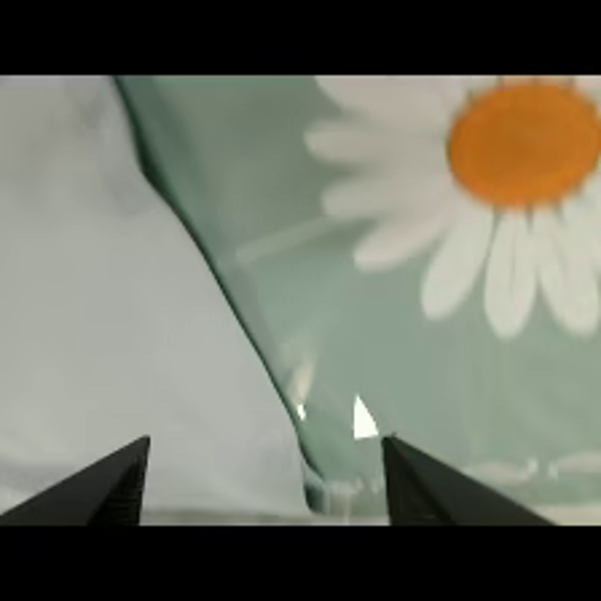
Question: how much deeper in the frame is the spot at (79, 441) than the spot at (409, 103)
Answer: Roughly 17.2 cm.

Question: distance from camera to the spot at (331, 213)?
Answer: Roughly 22.3 cm.

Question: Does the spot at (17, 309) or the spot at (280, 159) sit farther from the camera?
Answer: The spot at (17, 309).

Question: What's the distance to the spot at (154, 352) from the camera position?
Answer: Roughly 29.8 cm.

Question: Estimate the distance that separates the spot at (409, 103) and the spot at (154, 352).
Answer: Roughly 16.5 cm.

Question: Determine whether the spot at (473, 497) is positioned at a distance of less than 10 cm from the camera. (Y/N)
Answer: N.

